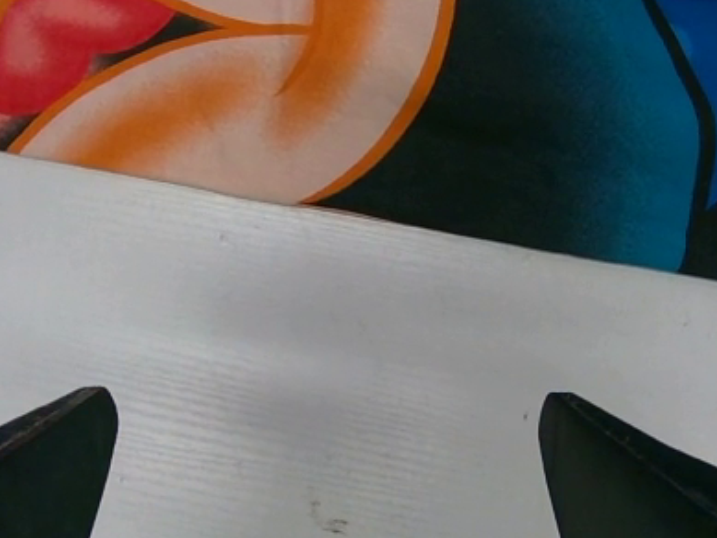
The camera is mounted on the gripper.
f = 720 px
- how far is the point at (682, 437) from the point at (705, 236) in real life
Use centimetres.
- The segment joining the point at (705, 236) and the point at (682, 437) has a length of 7.9 cm.
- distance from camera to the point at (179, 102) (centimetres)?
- Judging by eye, the point at (179, 102) is 26.2 cm from the camera.
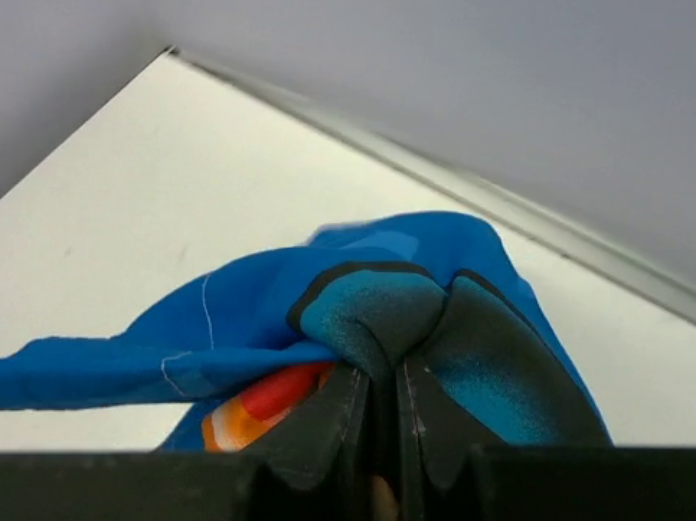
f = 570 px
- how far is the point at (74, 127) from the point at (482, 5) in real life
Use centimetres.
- The segment joining the point at (482, 5) and the point at (74, 127) has a length of 45.8 cm.
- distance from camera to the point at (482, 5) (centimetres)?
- Judging by eye, the point at (482, 5) is 40.7 cm from the camera.
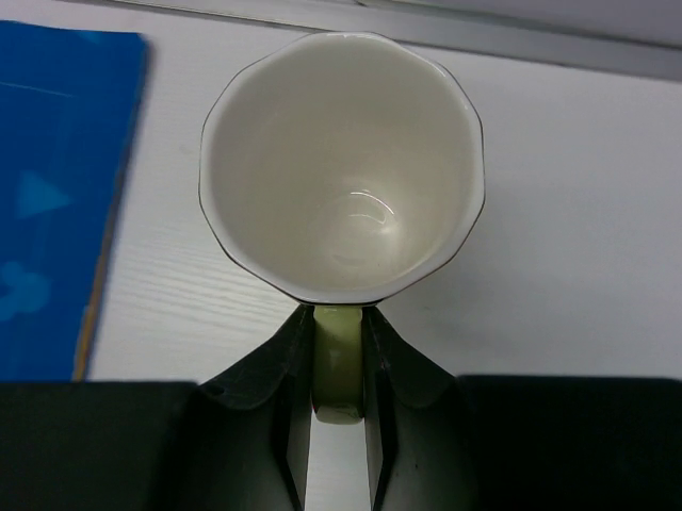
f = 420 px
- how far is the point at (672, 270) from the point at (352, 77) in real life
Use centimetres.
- The segment joining the point at (352, 77) and the point at (672, 270) has a length of 23.8 cm.
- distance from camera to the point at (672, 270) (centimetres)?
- Judging by eye, the point at (672, 270) is 24.9 cm from the camera.
